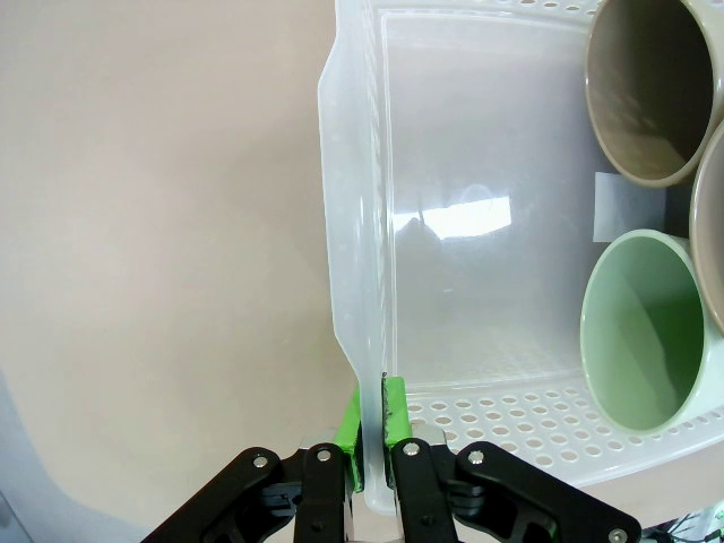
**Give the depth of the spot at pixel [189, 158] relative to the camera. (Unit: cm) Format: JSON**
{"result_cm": 20.9}

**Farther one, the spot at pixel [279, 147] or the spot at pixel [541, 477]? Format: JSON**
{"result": "spot at pixel [279, 147]"}

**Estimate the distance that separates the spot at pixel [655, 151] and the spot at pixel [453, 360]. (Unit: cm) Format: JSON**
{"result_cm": 15.5}

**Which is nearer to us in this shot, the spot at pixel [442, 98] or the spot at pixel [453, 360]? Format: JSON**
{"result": "spot at pixel [442, 98]"}

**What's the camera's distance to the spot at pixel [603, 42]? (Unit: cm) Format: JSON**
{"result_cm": 15.1}

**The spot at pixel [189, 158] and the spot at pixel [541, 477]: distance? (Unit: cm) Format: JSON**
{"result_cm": 21.8}

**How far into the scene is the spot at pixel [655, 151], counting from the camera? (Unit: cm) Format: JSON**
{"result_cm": 15.2}

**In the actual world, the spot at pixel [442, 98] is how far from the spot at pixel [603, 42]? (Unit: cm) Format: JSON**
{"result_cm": 9.1}

